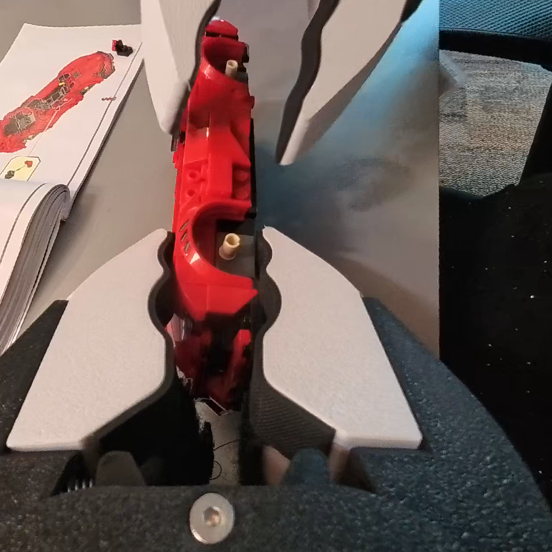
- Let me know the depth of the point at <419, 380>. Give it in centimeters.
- roughly 7.9 centimeters
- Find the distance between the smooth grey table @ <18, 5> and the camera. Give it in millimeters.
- roughly 309 millimeters
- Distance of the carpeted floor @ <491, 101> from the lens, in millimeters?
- roughly 1242 millimeters
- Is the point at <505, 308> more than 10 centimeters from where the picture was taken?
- yes
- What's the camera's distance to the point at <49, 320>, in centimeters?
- roughly 8.1 centimeters
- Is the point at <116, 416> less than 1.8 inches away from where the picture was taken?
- no
